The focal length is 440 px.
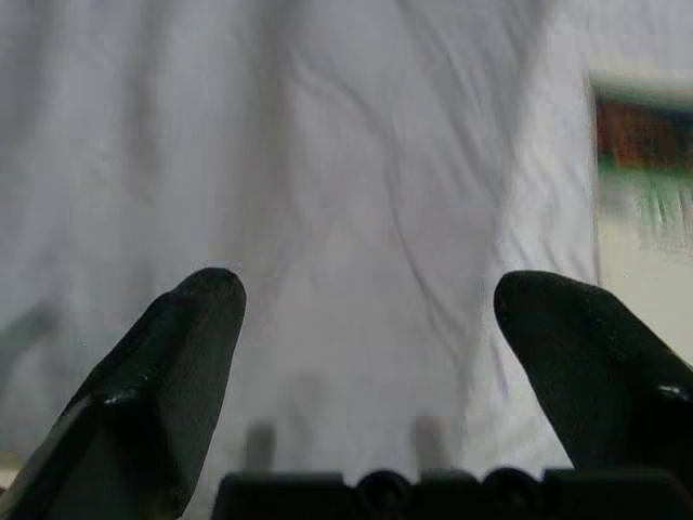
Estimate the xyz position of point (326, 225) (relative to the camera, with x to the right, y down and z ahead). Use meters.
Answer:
(-0.011, -0.017, 0.243)

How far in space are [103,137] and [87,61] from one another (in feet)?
0.254

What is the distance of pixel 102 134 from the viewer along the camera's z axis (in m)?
0.267

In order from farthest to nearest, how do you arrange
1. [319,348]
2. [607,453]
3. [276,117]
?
[276,117] > [319,348] > [607,453]

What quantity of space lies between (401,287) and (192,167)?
0.137m

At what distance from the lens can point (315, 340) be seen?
0.742ft

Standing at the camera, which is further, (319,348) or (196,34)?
(196,34)

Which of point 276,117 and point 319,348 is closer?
point 319,348

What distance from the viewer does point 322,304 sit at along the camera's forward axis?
0.756 feet

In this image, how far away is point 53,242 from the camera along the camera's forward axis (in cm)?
23.8

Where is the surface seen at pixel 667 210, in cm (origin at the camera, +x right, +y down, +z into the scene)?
(19.6, -2.8, 26.7)

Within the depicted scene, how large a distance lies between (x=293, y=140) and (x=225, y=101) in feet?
0.178

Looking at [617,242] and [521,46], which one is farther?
[521,46]

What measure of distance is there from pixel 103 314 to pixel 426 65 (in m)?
0.248

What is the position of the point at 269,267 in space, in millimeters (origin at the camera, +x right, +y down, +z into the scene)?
(-41, 6, 234)

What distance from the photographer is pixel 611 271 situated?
9.85 inches

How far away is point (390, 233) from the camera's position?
0.794 feet

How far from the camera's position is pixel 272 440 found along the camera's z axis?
0.703 feet

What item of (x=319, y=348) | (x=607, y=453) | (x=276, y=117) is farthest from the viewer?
(x=276, y=117)

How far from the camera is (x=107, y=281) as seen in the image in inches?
8.97

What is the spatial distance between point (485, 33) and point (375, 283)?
210 millimetres

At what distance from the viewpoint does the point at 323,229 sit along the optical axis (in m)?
0.243
